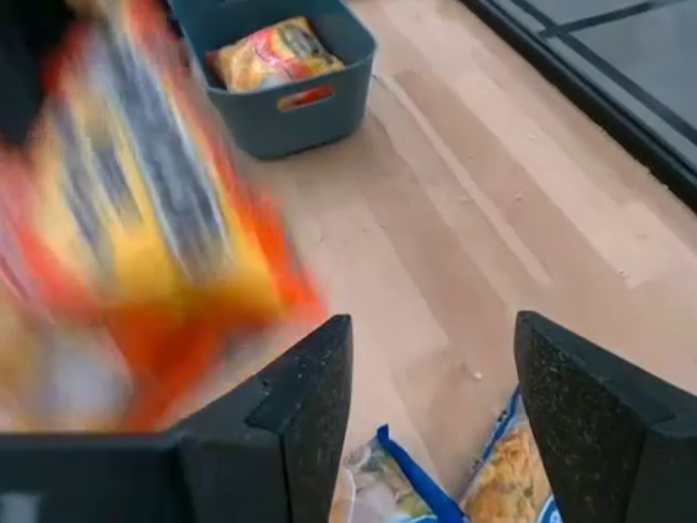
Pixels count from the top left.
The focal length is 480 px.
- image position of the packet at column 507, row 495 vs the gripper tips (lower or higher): lower
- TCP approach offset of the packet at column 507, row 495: 3.0 in
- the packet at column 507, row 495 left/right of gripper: right
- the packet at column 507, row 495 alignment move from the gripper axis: 1.8 in right, 5.0 in down
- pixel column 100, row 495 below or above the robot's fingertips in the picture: below
